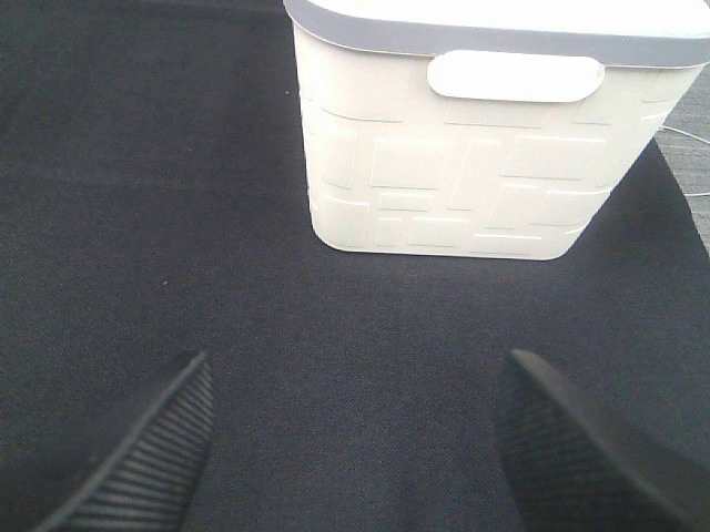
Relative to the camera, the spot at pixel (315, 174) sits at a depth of 378 millimetres.
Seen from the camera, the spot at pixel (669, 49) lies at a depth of 275 millimetres.
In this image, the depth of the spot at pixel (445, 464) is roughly 349 millimetres.
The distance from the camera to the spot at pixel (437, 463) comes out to 349 millimetres.
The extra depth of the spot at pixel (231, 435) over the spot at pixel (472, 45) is 78 millimetres.
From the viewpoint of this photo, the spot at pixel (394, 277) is 436 millimetres away.
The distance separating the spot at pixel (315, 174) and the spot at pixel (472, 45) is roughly 143 millimetres.
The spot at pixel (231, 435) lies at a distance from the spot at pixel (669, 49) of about 326 millimetres.
